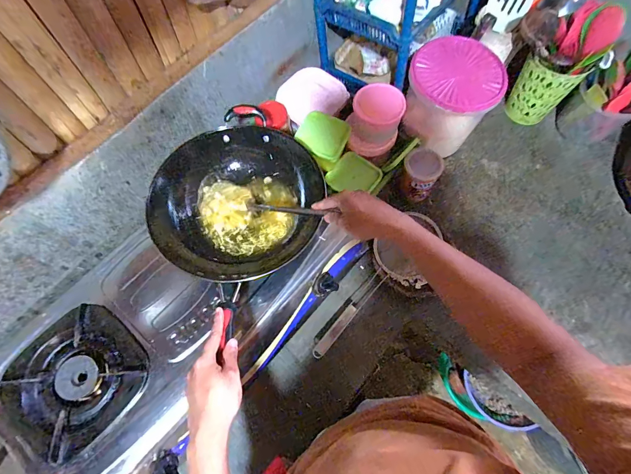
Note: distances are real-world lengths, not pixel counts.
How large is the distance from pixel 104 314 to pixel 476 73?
0.893 m

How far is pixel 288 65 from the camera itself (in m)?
0.865

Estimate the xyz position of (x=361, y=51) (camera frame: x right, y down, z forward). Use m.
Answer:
(0.133, -0.530, 0.991)

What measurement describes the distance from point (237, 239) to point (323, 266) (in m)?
0.178

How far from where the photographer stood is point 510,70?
84.7 centimetres

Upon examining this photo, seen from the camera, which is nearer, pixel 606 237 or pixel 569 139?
pixel 606 237

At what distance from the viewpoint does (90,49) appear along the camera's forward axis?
0.514 meters

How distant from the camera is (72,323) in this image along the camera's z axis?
0.620 m

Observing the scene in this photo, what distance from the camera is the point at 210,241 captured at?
0.668m

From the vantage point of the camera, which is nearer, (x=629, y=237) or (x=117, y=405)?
(x=117, y=405)

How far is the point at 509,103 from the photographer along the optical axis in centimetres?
92.2

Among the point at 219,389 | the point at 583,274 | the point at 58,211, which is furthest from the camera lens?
the point at 583,274

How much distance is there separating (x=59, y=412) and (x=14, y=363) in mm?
119

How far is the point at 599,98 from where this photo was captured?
0.785 m

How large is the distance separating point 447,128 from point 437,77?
0.112 m

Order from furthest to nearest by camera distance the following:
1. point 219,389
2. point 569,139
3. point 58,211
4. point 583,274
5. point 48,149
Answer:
point 569,139
point 583,274
point 58,211
point 48,149
point 219,389

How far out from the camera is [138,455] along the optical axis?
0.571 m

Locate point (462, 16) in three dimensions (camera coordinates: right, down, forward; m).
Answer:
(0.405, -0.607, 0.957)

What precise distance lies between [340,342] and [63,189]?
1.900ft

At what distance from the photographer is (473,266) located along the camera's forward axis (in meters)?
0.412

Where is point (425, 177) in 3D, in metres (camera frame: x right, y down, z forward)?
(0.247, -0.134, 0.782)

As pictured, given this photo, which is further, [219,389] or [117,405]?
[117,405]

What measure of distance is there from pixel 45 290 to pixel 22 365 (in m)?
0.151
